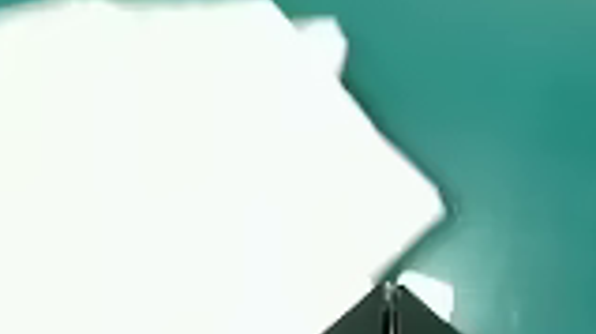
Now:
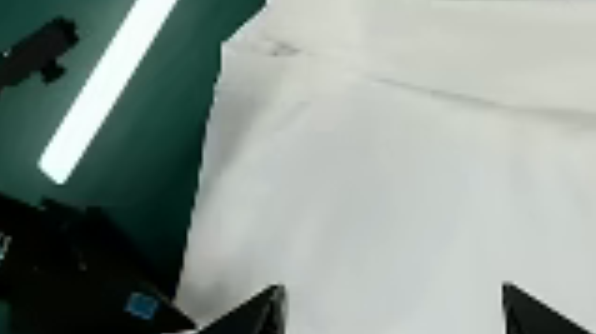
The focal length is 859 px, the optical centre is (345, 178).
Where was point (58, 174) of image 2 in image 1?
out of view
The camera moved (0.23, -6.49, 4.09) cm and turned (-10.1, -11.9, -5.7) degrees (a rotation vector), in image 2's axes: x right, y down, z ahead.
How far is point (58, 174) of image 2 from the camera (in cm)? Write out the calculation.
Same point in image 1: out of view, so can't triangulate
Estimated depth ≈ 66.7 cm
